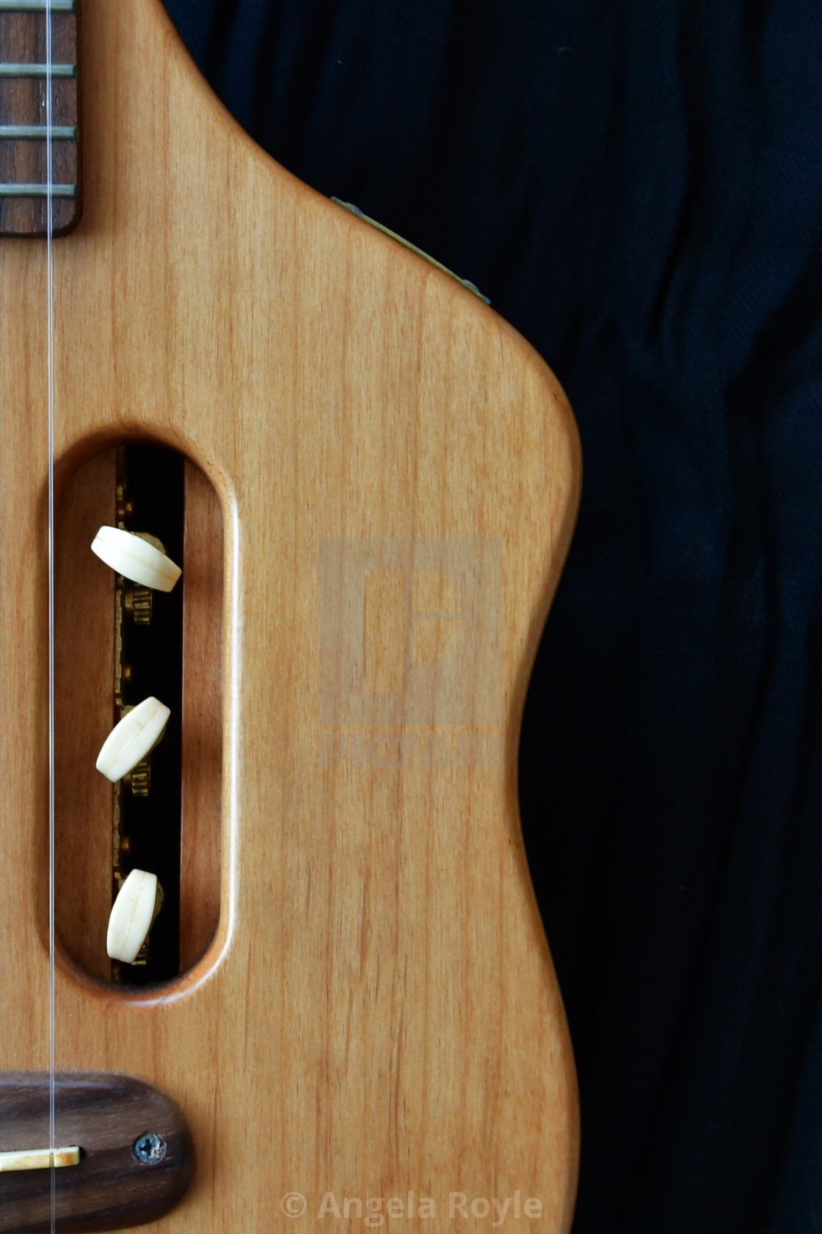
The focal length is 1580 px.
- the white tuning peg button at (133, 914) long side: 17 mm.
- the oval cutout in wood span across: 31 mm.
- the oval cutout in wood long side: 102 mm.
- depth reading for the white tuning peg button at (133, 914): 290 mm.
